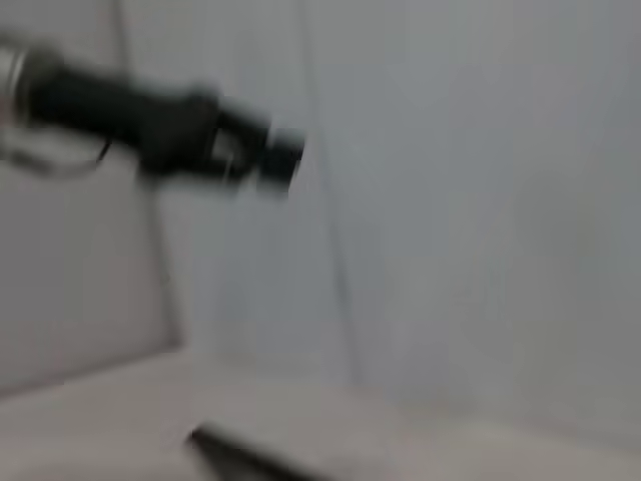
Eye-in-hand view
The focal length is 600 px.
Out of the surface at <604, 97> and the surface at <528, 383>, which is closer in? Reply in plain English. Looking at the surface at <604, 97> and the surface at <528, 383>, the camera sits closer to the surface at <604, 97>.
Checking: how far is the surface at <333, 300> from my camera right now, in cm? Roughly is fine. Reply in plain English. The image puts the surface at <333, 300> at a depth of 54cm.
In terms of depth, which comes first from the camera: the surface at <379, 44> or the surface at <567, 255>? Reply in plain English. In this photo, of the surface at <379, 44> and the surface at <567, 255>, the one closer to the camera is the surface at <567, 255>.
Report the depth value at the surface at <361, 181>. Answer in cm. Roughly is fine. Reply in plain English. The surface at <361, 181> appears at a camera distance of 49cm.
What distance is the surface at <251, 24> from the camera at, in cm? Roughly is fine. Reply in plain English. Relative to the camera, the surface at <251, 24> sits at a depth of 55cm.
